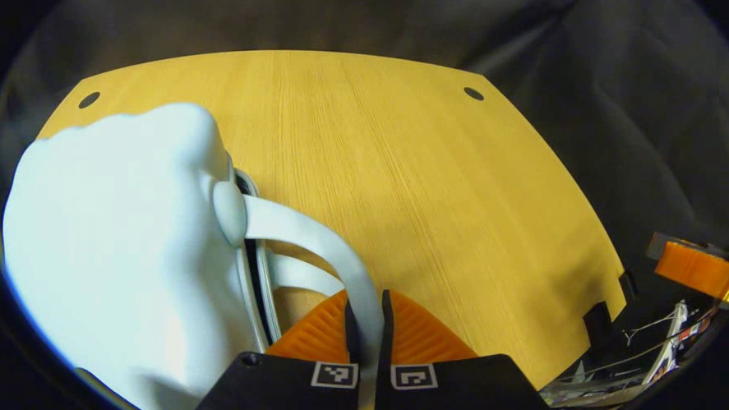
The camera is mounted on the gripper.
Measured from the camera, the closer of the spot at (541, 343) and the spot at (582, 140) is the spot at (541, 343).
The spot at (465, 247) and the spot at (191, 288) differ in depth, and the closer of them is the spot at (191, 288).
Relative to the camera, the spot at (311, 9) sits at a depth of 38 cm.
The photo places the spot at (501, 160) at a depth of 41 cm.
